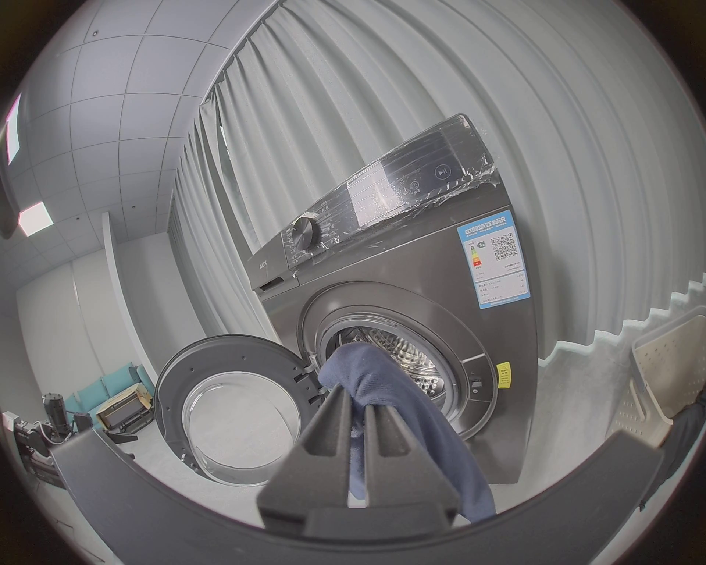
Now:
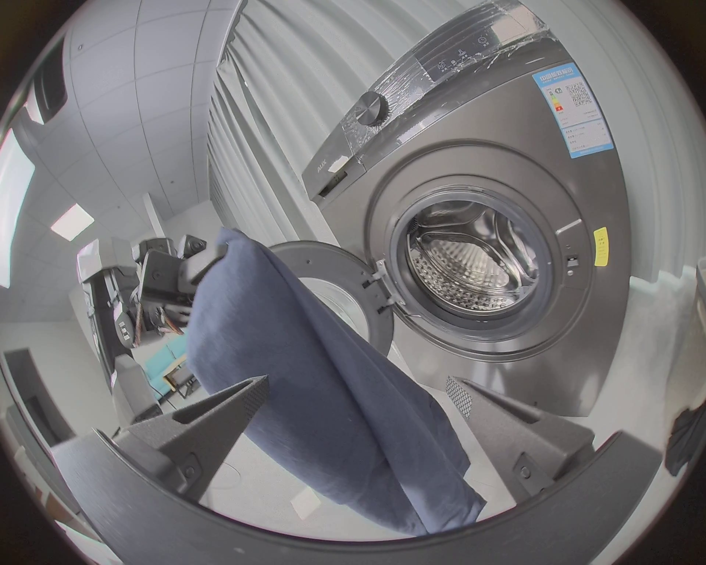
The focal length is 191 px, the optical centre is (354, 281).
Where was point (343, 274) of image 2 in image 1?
[276, 370]
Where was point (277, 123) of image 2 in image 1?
[241, 180]
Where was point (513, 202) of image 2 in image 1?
[422, 337]
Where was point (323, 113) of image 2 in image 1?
[284, 183]
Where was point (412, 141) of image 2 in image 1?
[336, 273]
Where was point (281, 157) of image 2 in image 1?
[240, 214]
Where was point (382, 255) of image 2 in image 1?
[314, 352]
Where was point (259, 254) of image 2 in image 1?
moved
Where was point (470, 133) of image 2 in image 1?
[387, 278]
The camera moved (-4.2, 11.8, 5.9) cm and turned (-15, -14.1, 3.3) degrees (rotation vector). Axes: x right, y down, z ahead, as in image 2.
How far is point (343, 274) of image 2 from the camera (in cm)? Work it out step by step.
Same point in image 1: (276, 370)
Lens distortion: too large to triangulate
Depth ≈ 44.1 cm
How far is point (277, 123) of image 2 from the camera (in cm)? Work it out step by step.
Same point in image 1: (241, 180)
Lens distortion: too large to triangulate
Depth ≈ 104.5 cm
